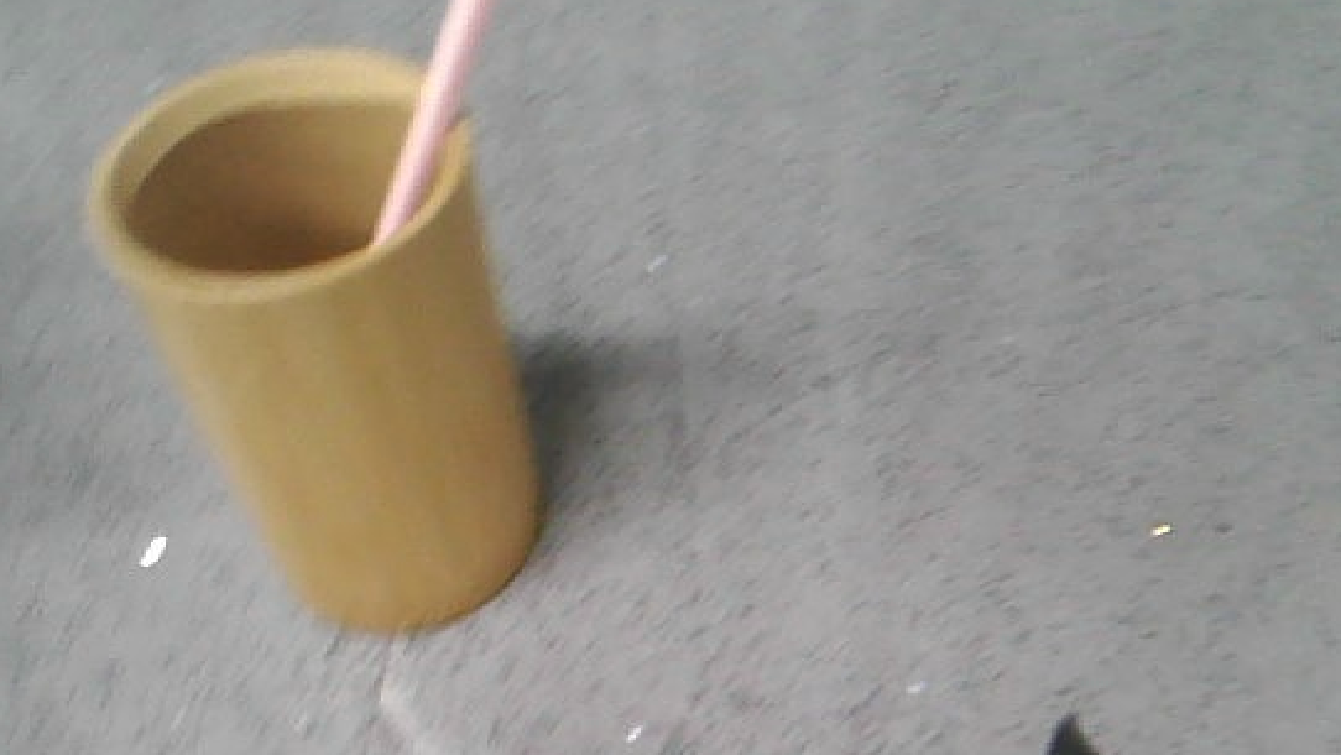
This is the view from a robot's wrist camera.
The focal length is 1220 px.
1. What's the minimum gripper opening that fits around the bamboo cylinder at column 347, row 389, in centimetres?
approximately 7.6 cm
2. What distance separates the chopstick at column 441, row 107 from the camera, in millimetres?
approximately 263 mm
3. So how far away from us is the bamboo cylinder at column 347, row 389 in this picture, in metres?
approximately 0.269 m
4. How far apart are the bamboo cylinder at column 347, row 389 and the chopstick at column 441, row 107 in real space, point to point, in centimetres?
approximately 6.4 cm
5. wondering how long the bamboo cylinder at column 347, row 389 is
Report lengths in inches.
approximately 5.9 in
